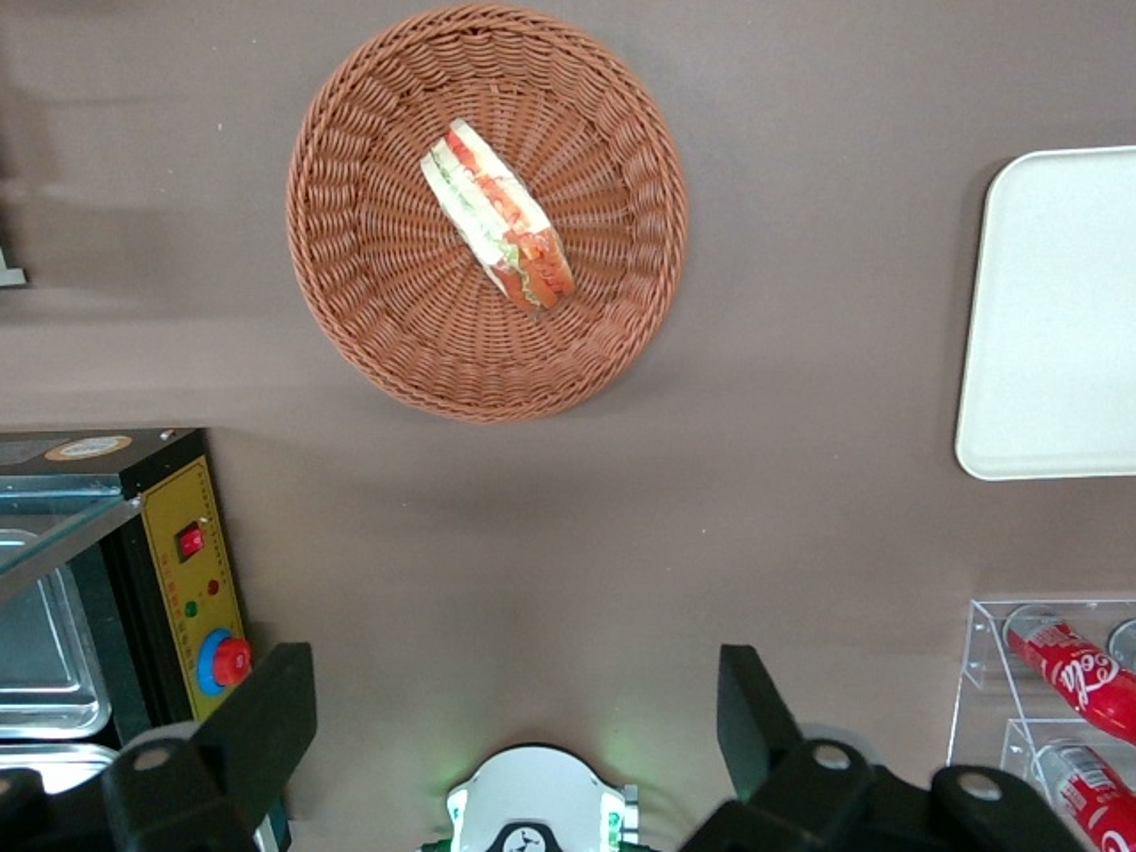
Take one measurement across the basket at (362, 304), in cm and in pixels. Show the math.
True size ≈ 29.2 cm
Edge pixels: (288, 213), (687, 213)
Apparent size = 687 − 288 = 399 px
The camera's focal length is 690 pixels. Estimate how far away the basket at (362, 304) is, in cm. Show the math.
Distance from the camera = focal length × true size ÷ apparent size = 690 × 29.2 ÷ 399 = 50.5 cm
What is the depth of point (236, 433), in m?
0.622
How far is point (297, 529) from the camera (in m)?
0.649
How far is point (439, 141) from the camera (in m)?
0.530
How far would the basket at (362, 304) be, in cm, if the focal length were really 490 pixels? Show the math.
Distance from the camera = focal length × true size ÷ apparent size = 490 × 29.2 ÷ 399 = 35.9 cm
